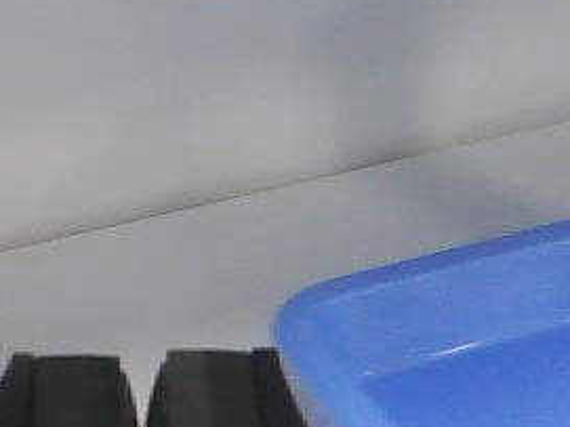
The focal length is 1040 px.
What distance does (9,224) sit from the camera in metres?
0.535

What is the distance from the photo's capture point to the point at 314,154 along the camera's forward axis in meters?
0.579

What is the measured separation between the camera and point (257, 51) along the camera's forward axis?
0.548 m

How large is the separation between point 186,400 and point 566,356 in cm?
29.3

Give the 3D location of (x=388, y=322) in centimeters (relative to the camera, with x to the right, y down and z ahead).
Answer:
(3.6, 3.8, 37.6)

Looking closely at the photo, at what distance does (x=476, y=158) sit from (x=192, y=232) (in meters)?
0.161

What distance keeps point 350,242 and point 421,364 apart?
0.120 m

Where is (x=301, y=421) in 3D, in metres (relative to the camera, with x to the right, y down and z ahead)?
(0.002, 0.020, 0.104)

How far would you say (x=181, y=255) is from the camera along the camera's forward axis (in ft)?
1.638

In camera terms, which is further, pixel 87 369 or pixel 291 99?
pixel 291 99

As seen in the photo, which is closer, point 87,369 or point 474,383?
point 87,369

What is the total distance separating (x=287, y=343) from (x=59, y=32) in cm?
24.1

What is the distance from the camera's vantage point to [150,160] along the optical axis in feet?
1.802

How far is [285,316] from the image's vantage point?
362 millimetres

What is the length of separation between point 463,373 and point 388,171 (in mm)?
213

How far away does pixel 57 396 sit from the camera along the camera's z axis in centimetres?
10.6

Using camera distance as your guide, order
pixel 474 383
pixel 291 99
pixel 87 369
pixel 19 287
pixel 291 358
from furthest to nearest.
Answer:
pixel 291 99 → pixel 19 287 → pixel 474 383 → pixel 291 358 → pixel 87 369

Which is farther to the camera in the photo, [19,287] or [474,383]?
[19,287]

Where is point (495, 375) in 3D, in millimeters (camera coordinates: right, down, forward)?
(70, 55, 370)

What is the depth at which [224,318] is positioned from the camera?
1.435ft

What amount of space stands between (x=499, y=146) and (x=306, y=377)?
0.967ft

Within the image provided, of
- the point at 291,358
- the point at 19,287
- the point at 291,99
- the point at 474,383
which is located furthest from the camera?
the point at 291,99

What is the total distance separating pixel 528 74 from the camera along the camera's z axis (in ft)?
1.985
